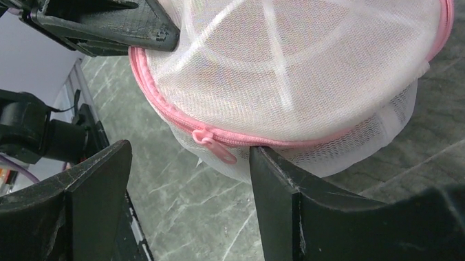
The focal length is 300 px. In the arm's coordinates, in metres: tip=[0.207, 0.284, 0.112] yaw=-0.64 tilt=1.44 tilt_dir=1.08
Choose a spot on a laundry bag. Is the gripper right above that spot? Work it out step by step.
Laundry bag: at (315, 23)
Going straight down, the gripper lands at: (203, 151)
Gap right in the image ~ 0.068 m
Gap up in the image ~ 0.044 m
Image right, in the arm's axes = (cos(yaw), sin(yaw)) = (cos(-0.64), sin(-0.64)) = (0.802, -0.597)
Image up, in the arm's axes = (-sin(yaw), cos(yaw)) = (0.597, 0.802)
Move = gap right * image right + gap up * image up = 0.068 * (0.802, -0.597) + 0.044 * (0.597, 0.802) = (0.081, -0.005) m
Goal = tip + move = (0.207, 0.284) + (0.081, -0.005) = (0.288, 0.279) m
Distance to move = sqrt(0.081**2 + (-0.005)**2) = 0.081 m
Lined up (within 0.02 m)? 0.081 >= 0.02, so no
